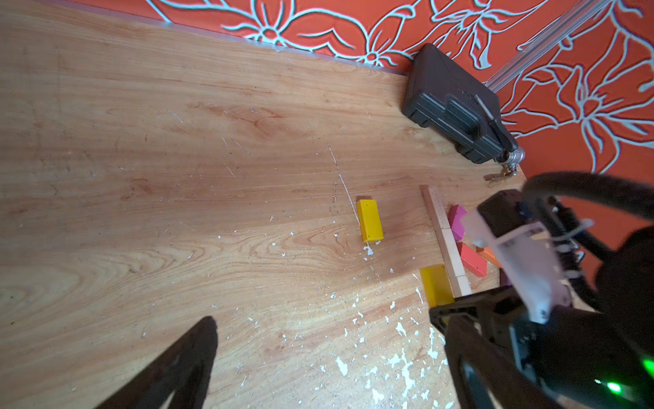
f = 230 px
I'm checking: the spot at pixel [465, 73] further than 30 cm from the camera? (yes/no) Yes
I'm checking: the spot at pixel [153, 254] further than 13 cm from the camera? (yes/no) Yes
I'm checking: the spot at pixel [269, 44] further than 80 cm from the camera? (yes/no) No
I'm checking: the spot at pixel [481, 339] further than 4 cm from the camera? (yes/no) Yes
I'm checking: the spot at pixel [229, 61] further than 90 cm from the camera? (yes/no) No
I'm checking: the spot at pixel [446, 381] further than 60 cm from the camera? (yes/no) No
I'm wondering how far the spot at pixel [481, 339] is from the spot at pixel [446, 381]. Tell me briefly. Roughly 32.5 cm in a straight line.
